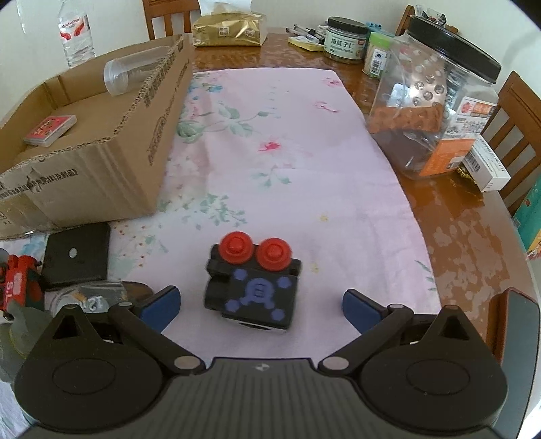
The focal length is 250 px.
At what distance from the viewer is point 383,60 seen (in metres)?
0.290

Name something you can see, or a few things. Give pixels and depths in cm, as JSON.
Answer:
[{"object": "black toy block", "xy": [252, 287], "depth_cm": 12.6}]

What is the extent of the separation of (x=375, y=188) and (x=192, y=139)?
173mm

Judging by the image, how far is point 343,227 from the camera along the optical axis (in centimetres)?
17.7

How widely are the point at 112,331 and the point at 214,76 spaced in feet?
1.093

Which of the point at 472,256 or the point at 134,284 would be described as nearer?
the point at 134,284

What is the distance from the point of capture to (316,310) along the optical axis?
0.146 metres

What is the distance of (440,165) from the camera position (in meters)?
0.192

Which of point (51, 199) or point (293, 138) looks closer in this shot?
point (51, 199)

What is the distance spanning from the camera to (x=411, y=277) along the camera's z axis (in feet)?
0.513

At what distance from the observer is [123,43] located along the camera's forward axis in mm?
841

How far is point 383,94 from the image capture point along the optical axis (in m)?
0.203

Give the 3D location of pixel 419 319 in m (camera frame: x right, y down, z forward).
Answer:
(0.060, 0.033, 0.078)

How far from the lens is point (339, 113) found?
25.2 cm

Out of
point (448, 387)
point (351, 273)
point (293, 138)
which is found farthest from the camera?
point (293, 138)

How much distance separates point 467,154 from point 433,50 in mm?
128

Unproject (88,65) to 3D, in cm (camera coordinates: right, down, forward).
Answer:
(-24.9, -23.7, 23.4)

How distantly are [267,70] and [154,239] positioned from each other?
28.8 cm
